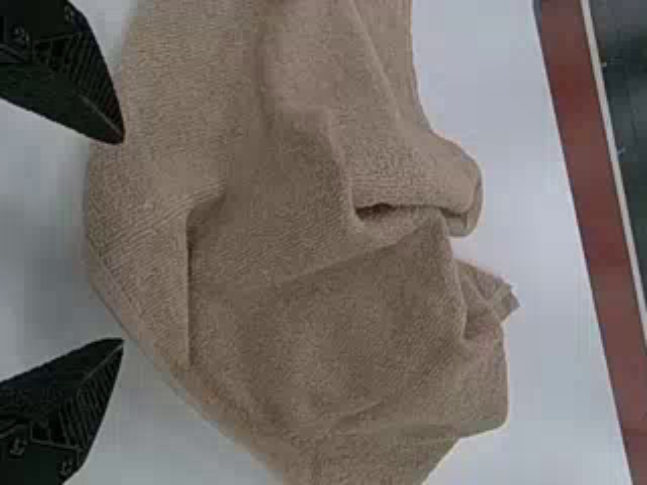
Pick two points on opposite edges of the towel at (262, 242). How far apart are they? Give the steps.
Actual size ~ 22.8 cm
Edges: (87, 242), (449, 242)
Size in the image = 449 - 87 = 362 px
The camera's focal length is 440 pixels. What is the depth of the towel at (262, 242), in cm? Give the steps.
Depth = focal length * actual size / size in the image = 440 * 22.8 / 362 = 27.7 cm
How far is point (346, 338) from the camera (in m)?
0.29
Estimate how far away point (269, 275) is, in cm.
26.0
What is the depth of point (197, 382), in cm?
24.7
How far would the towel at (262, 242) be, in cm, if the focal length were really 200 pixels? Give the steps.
Depth = focal length * actual size / size in the image = 200 * 22.8 / 362 = 12.6 cm
